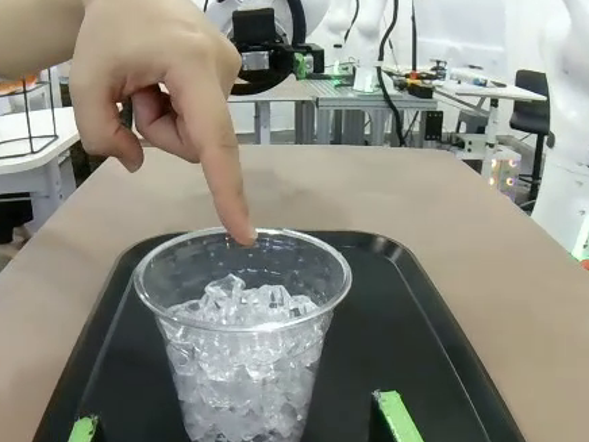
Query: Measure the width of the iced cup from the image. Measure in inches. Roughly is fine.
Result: 3in, roughly.
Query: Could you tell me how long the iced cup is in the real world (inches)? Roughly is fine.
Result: Approximately 4in.
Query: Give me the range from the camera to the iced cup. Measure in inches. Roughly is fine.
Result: Roughly 7in from the viewpoint.
